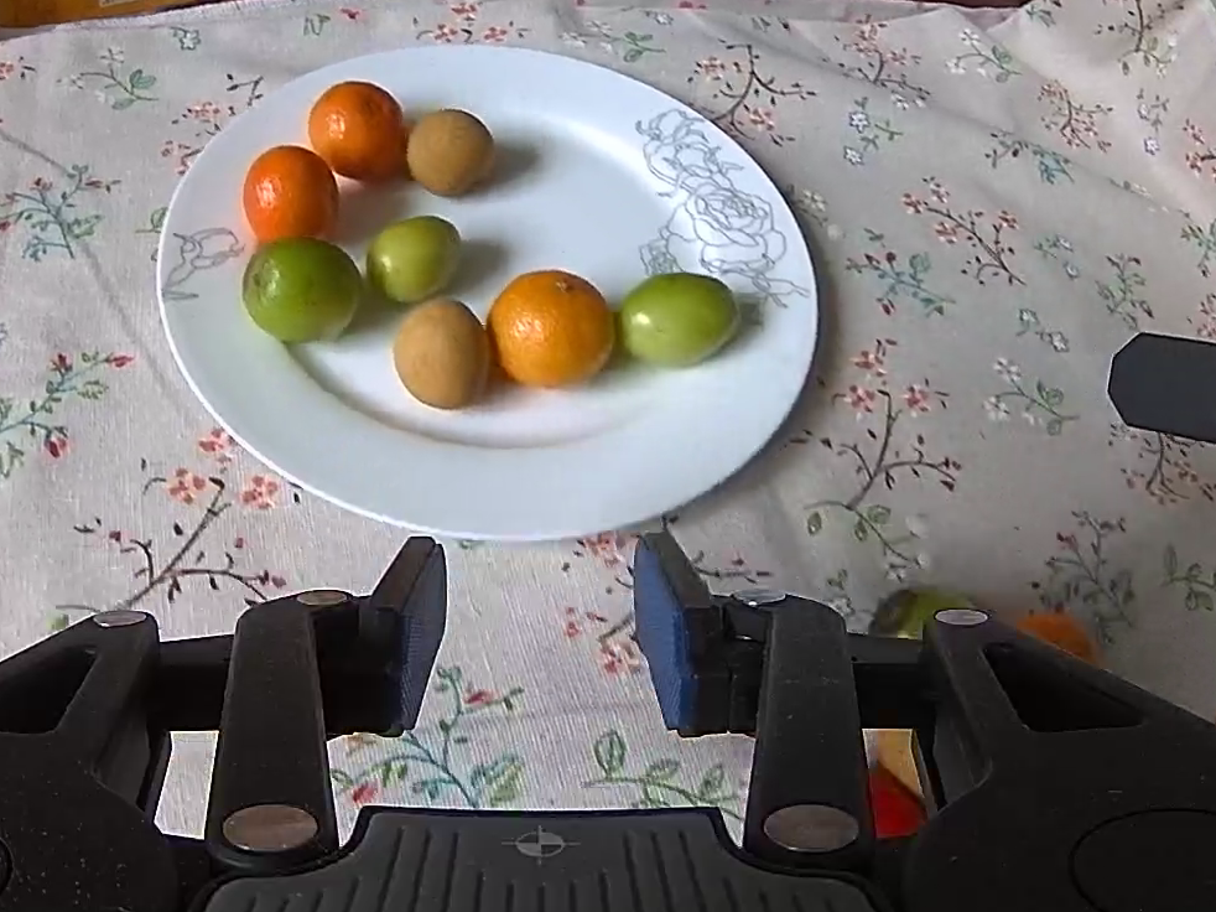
which is bigger, the orange @ (551, 321) or the round white ceramic plate @ (613, 181), in real life?

The round white ceramic plate

To end up at the round white ceramic plate @ (613, 181), should the larger glossy green round fruit @ (304, 288) be nudged left or right?

Right

To get to the larger glossy green round fruit @ (304, 288) in this view, which way must the orange @ (551, 321) slide, left or right?

Left

